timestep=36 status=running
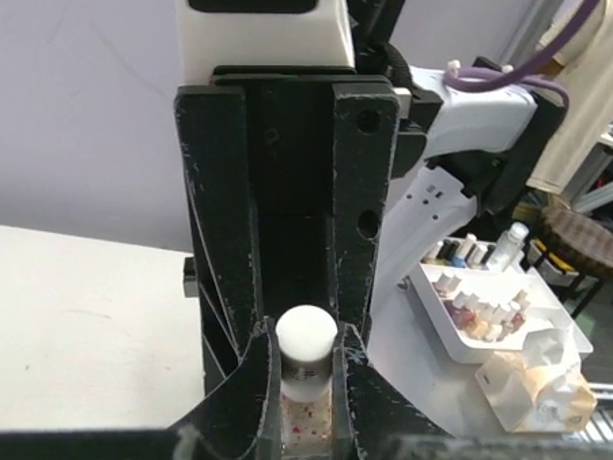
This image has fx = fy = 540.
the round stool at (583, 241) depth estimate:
154.3 cm
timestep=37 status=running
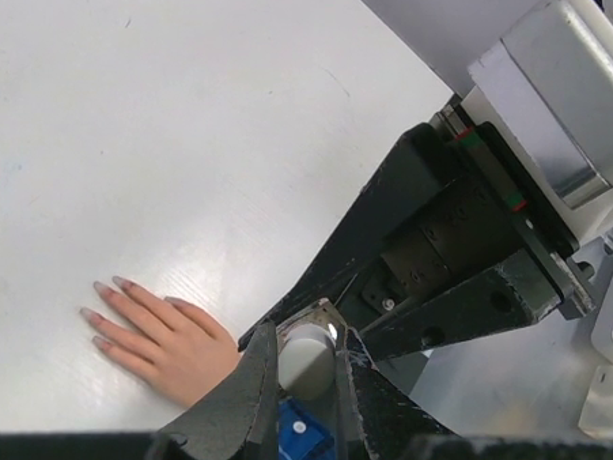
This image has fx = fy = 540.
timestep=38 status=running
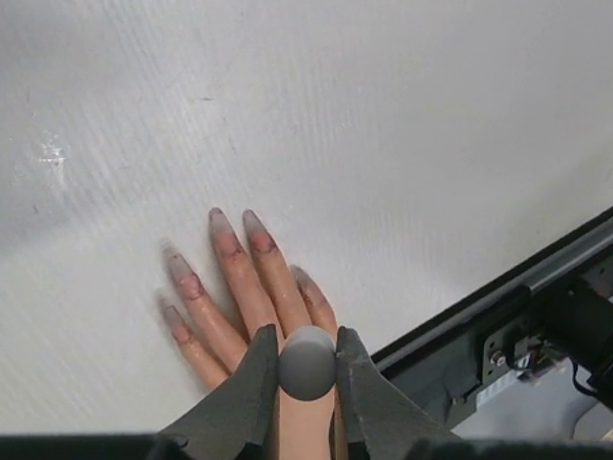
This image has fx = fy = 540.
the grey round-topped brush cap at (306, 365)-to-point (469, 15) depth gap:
16.8 cm
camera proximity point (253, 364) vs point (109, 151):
point (253, 364)
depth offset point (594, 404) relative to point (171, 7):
49.3 cm
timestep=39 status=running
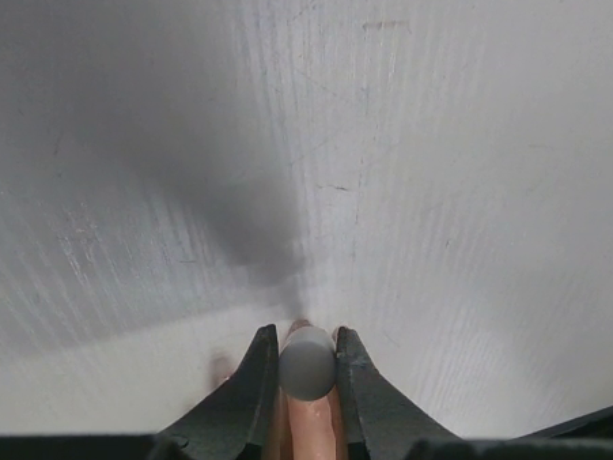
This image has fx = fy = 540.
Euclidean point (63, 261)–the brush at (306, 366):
6.5 cm
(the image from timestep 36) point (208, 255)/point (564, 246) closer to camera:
point (208, 255)
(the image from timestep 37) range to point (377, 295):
61.8 cm
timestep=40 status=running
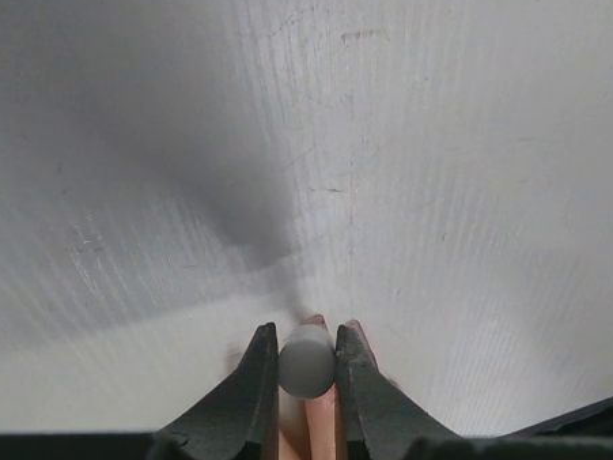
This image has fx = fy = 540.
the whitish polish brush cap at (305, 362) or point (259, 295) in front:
the whitish polish brush cap at (305, 362)
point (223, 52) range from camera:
11.5 cm
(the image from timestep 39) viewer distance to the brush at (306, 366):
12.7 cm
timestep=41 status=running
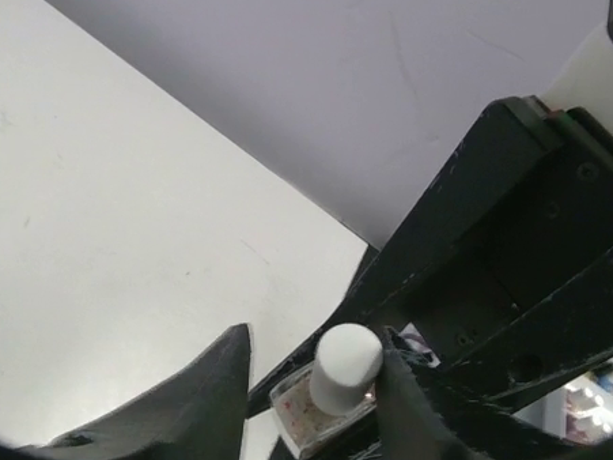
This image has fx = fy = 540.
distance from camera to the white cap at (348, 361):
12.8 cm
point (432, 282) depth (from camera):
16.9 cm
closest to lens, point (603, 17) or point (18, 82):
point (603, 17)
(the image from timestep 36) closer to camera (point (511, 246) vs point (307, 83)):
point (307, 83)
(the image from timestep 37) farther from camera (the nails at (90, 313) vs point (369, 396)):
the nails at (90, 313)
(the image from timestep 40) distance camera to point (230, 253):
15.2 cm
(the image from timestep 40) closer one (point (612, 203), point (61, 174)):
point (61, 174)
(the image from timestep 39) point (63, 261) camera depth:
13.1 cm
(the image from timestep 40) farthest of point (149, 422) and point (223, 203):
point (149, 422)
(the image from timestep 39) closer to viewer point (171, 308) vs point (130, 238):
point (130, 238)
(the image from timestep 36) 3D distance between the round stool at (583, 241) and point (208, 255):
160.6 cm
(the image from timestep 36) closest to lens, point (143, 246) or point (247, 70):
point (247, 70)
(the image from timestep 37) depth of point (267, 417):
8.4 cm
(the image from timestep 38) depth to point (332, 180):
29.2 cm
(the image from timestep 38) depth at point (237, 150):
25.5 cm
